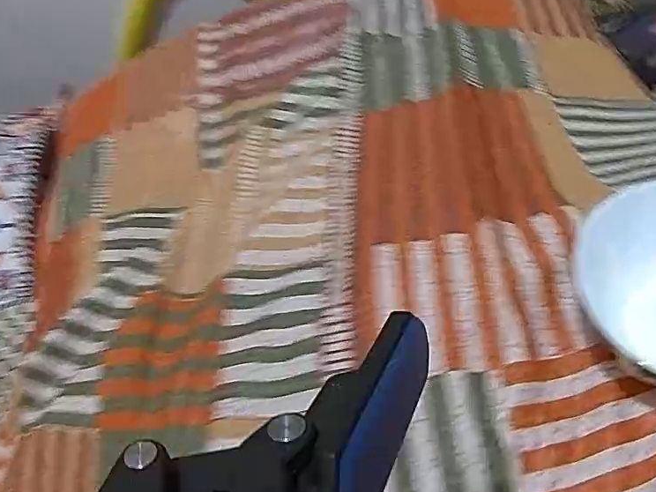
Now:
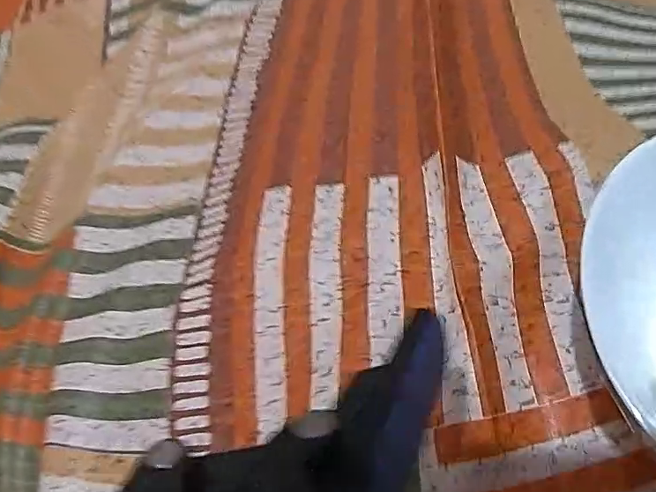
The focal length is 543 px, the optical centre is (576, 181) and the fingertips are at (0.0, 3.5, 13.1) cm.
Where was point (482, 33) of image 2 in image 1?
[506, 134]
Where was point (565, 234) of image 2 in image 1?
[569, 259]
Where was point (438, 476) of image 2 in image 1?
[504, 393]
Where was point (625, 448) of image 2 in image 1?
[617, 376]
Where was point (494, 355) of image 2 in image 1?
[531, 328]
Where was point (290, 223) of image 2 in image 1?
[395, 265]
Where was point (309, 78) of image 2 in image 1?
[390, 172]
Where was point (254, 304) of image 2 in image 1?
[377, 313]
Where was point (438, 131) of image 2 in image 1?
[486, 203]
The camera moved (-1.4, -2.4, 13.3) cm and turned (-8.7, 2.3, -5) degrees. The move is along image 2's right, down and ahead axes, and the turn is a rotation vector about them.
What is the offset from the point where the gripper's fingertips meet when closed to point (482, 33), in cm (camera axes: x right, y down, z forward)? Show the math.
Match in image 1: (506, 134)
Lens distortion: too large to triangulate
Depth by eye ~ 30.2 cm
Right of the camera ~ -5.4 cm
Down from the camera ~ -8.6 cm
From the fingertips = (right, down, depth) - fingertips = (-5.4, -8.6, 30.2) - (0.0, 3.5, 13.1) = (-5.4, -12.1, 17.1) cm
Would the fingertips close on that exact spot? no
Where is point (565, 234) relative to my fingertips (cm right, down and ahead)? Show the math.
Match in image 1: (569, 259)
Lens distortion: small
With the camera's turn undone = (569, 259) rotated by (8.7, -2.3, 5) degrees = (544, 174)
Disparity in y = 174 - 234 = -60 px
Pixels from centre = 174 - 181 = -7 px
Depth = (focal length * move down - pixels from centre * move ahead) / disparity = (543 * (-2.4) - (-7) * 13.3) / (-60) = (-1303.2 - (-93.1)) / (-60) = -1210.1 / (-60) = 20.2 cm
Right of the camera = (x - centre x) * depth / focal length = (565 - 576) * 20.2 / 543 = -0.4 cm
Down from the camera = (y - centre y) * depth / focal length = (234 - 181) * 20.2 / 543 = 2.0 cm
From the fingertips = (right, down, depth) - fingertips = (-0.4, 2.0, 20.2) - (0.0, 3.5, 13.1) = (-0.4, -1.5, 7.1) cm
Would the fingertips close on that exact spot? no
